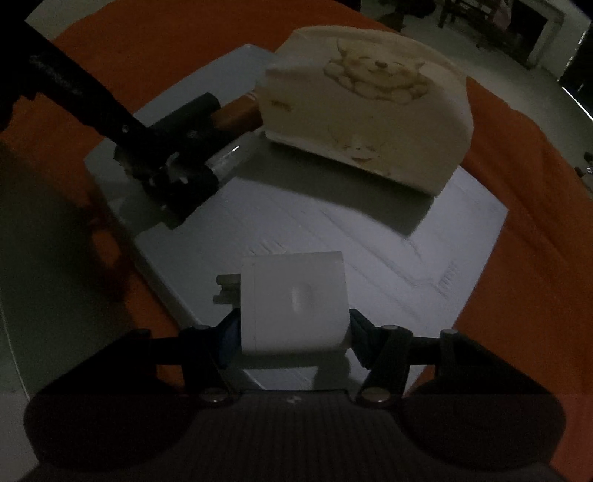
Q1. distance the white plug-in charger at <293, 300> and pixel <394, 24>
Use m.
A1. 1.581 m.

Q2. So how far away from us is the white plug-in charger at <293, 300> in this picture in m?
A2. 0.130 m.

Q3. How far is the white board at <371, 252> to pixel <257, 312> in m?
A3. 0.084 m.

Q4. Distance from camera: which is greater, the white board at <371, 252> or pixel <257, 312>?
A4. The white board at <371, 252>.

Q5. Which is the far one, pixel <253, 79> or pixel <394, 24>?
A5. Pixel <394, 24>.

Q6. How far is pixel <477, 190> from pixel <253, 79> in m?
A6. 0.225 m.

